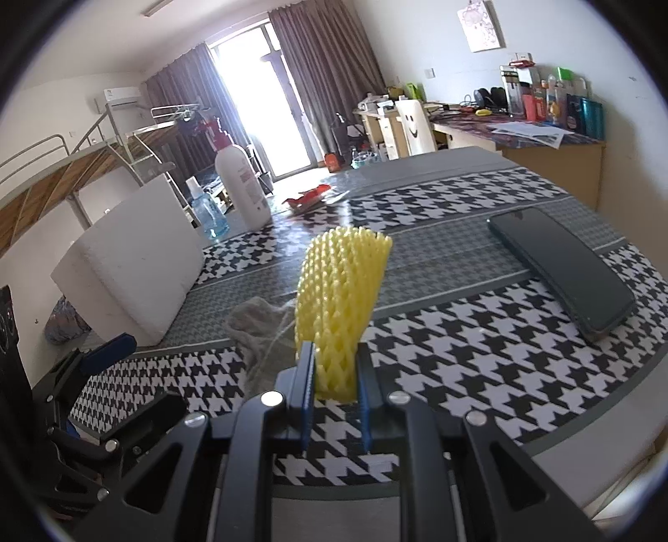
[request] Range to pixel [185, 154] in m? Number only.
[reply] 3.14
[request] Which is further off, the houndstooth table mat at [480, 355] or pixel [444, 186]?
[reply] pixel [444, 186]
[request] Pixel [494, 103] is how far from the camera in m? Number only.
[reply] 0.75
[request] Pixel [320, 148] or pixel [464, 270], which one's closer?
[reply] pixel [464, 270]
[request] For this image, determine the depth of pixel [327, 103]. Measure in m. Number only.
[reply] 2.89
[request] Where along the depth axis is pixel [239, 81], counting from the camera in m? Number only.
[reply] 2.68
